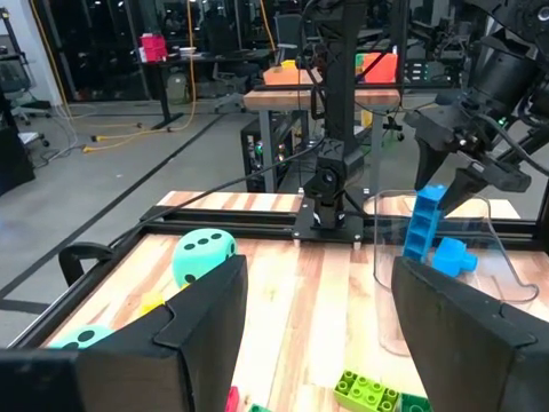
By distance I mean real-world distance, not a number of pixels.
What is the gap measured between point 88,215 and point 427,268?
3.146 metres

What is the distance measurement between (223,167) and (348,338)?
3.143 meters

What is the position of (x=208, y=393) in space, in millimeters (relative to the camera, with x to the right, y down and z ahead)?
(-13, 36, 71)

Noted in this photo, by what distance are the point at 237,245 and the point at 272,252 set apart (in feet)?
0.245

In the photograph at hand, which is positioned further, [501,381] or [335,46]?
[335,46]

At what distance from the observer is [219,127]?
15.605 feet

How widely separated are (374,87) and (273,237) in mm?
1411

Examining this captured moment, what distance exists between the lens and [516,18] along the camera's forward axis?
374 millimetres

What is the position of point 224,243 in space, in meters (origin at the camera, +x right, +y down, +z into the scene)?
(-0.073, 0.055, 0.554)

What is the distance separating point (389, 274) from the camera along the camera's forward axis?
583 millimetres

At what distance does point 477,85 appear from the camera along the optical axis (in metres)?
0.428

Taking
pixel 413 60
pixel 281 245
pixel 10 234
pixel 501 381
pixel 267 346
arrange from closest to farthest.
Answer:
1. pixel 501 381
2. pixel 267 346
3. pixel 281 245
4. pixel 413 60
5. pixel 10 234

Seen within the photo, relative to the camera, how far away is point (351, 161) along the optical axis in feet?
1.932

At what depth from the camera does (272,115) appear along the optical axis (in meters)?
2.121

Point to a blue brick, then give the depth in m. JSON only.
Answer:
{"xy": [423, 223], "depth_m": 0.515}

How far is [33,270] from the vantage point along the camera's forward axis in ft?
7.507

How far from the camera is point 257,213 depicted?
0.767 m

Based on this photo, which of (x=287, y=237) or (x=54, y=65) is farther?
(x=54, y=65)
